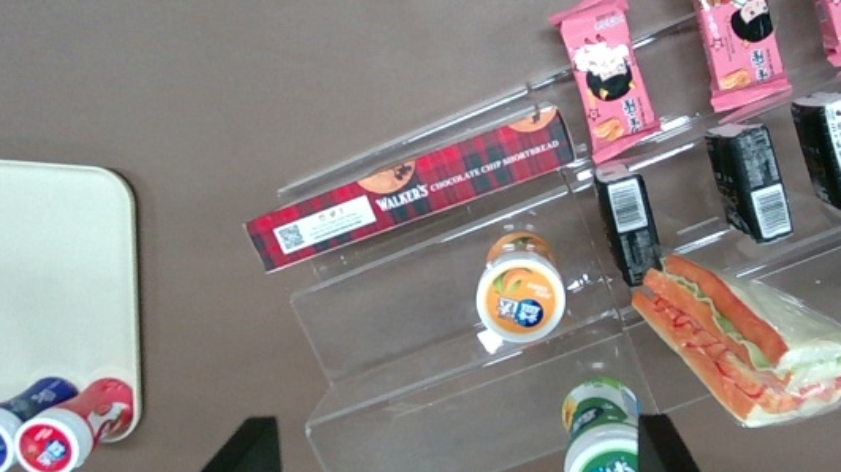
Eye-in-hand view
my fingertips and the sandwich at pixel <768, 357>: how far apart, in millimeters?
approx. 194 millimeters

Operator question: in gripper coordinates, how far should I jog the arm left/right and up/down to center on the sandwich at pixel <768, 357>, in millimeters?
right: 137 millimeters, down: 34 millimeters

